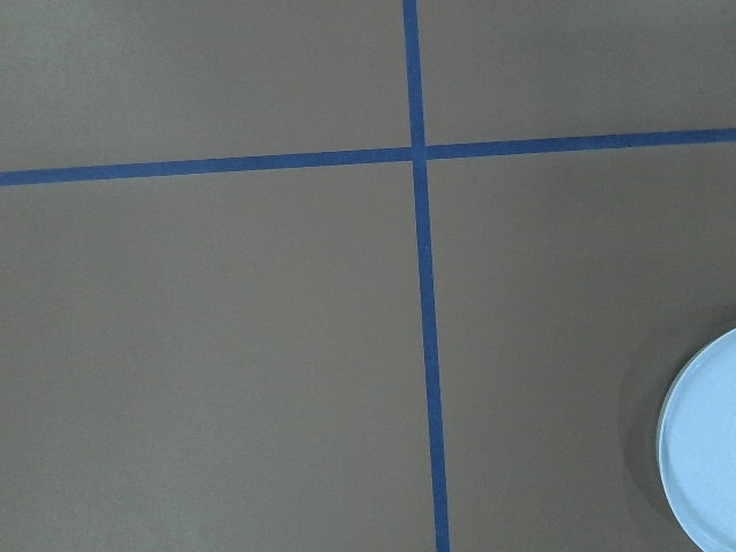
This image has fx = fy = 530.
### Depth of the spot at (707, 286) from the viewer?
Around 15.1 inches.

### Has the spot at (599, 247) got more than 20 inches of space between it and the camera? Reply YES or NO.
NO

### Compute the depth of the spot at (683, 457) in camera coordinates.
Around 14.9 inches.

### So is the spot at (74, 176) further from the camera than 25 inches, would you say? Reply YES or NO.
NO

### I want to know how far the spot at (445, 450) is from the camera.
It's roughly 15.3 inches from the lens.

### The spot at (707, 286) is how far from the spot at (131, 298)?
16.4 inches

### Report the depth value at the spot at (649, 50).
15.1 inches from the camera.

